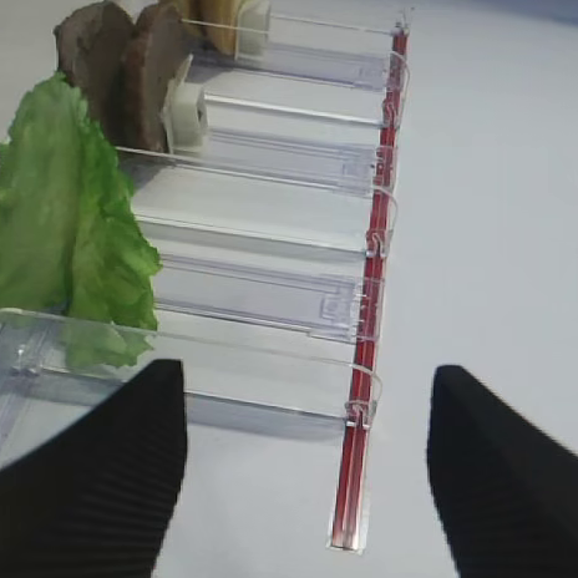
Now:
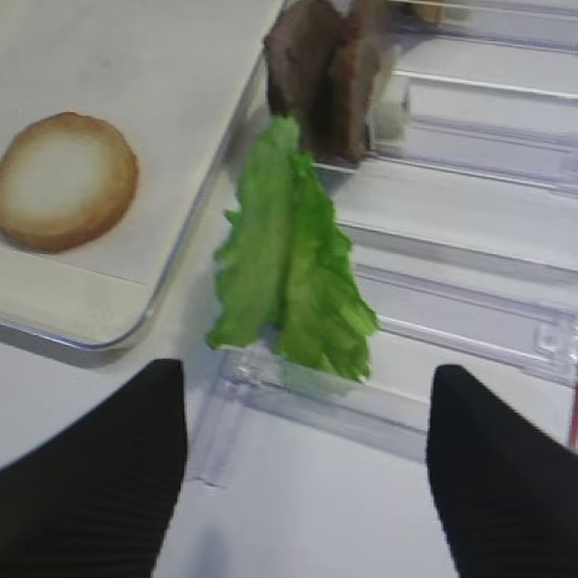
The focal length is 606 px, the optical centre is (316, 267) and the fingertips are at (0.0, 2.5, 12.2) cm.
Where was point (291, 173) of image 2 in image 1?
[74, 132]
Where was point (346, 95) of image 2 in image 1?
[137, 81]
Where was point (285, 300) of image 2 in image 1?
[71, 279]
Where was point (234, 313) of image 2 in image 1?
[7, 266]
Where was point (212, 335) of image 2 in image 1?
out of view
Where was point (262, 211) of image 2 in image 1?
[40, 160]
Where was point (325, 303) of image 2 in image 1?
[108, 255]
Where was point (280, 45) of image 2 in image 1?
[72, 34]
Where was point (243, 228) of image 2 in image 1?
[17, 171]
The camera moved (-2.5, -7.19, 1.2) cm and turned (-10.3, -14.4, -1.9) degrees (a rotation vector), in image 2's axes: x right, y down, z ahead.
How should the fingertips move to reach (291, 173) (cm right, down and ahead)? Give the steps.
Same point in image 1: (74, 132)
Lens distortion: small
With the camera's turn undone = (74, 132) rotated by (10.3, 14.4, 1.9) degrees = (236, 19)
Parallax in y = 19 - 173 = -154 px
Pixels from centre = 19 - 267 = -248 px
Depth = (focal length · move down - pixels from centre · move ahead) / parallax = (606 · (-7.19) - (-248) · 1.2) / (-154) = (-4357.14 - (-297.6)) / (-154) = -4059.54 / (-154) = 26.4 cm
Right of the camera = (x - centre x) · depth / focal length = (291 - 316) · 26.4 / 606 = -1.1 cm
Down from the camera = (y - centre y) · depth / focal length = (173 - 267) · 26.4 / 606 = -4.1 cm
Offset = (right, down, depth) - fingertips = (-1.1, -4.1, 26.4) - (0.0, 2.5, 12.2) = (-1.1, -6.6, 14.2) cm
Would the fingertips close on that exact spot? no
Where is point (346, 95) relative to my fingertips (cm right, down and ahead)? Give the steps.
Same point in image 1: (137, 81)
Lens distortion: small
With the camera's turn undone = (137, 81) rotated by (10.3, 14.4, 1.9) degrees = (296, -40)
Parallax in y = -40 - 95 = -135 px
Pixels from centre = -40 - 267 = -307 px
Depth = (focal length · move down - pixels from centre · move ahead) / parallax = (606 · (-7.19) - (-307) · 1.2) / (-135) = (-4357.14 - (-368.4)) / (-135) = -3988.74 / (-135) = 29.5 cm
Right of the camera = (x - centre x) · depth / focal length = (346 - 316) · 29.5 / 606 = 1.5 cm
Down from the camera = (y - centre y) · depth / focal length = (95 - 267) · 29.5 / 606 = -8.4 cm
Offset = (right, down, depth) - fingertips = (1.5, -8.4, 29.5) - (0.0, 2.5, 12.2) = (1.5, -10.9, 17.3) cm
Would the fingertips close on that exact spot? no
